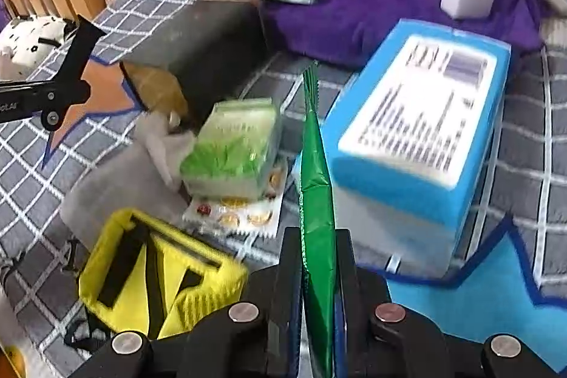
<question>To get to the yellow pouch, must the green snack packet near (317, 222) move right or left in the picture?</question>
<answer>left</answer>
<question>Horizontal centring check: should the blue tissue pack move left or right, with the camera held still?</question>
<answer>left</answer>
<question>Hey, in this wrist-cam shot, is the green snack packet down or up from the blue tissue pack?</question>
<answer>down</answer>
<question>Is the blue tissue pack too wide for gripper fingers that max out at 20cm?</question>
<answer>no</answer>
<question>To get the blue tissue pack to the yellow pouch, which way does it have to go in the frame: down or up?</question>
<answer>down</answer>
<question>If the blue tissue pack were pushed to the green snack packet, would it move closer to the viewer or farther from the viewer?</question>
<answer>closer</answer>
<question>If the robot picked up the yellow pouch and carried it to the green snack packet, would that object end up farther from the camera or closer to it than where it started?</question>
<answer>closer</answer>
